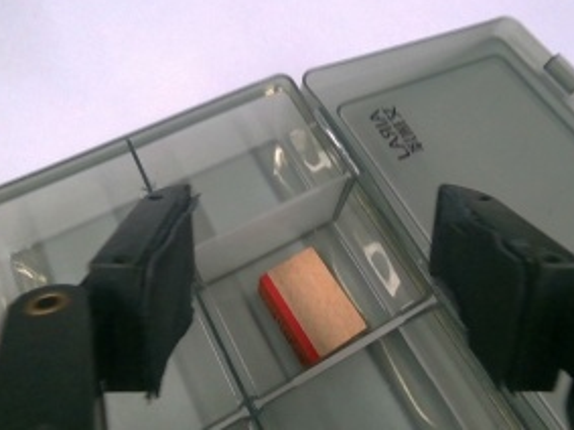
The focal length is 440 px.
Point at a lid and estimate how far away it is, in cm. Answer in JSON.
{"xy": [463, 110], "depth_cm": 20.8}
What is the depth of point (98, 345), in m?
0.065
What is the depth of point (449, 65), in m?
0.215
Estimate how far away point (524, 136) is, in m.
0.205
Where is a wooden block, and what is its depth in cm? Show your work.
Pixel: (309, 305)
Edges: (281, 263), (337, 348)
Size in the image = √((337 - 281)² + (348 - 263)²) = 102 px
Actual size ≈ 3.4 cm
Distance from the camera = focal length × actual size / size in the image = 440 × 3.4 / 102 = 14.7 cm
